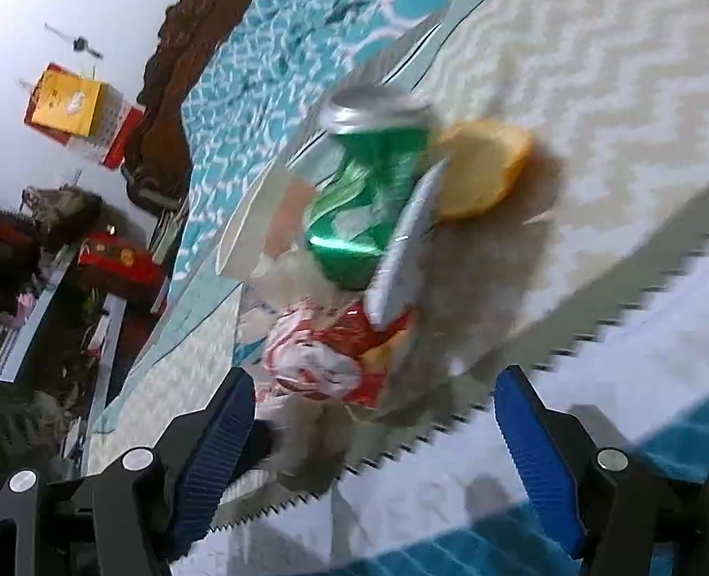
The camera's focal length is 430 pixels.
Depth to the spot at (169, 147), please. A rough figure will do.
Roughly 199 centimetres from the viewpoint.
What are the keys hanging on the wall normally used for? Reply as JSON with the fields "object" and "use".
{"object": "keys", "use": "opening and closing locks"}
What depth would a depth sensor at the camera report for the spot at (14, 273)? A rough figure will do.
Somewhere near 147 centimetres.
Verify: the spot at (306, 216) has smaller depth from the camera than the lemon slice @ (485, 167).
No
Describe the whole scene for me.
A gripper with blue pads reaches towards a small pile of litter on patterned fabric. The pile includes a green metal can, a red and white wrapper and a yellow-orange piece that looks like fruit or peel. A carved dark wooden panel and a pale wall are visible in the background, and the view is tilted.
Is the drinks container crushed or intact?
It is crushed.
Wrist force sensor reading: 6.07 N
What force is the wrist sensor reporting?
6.07 N
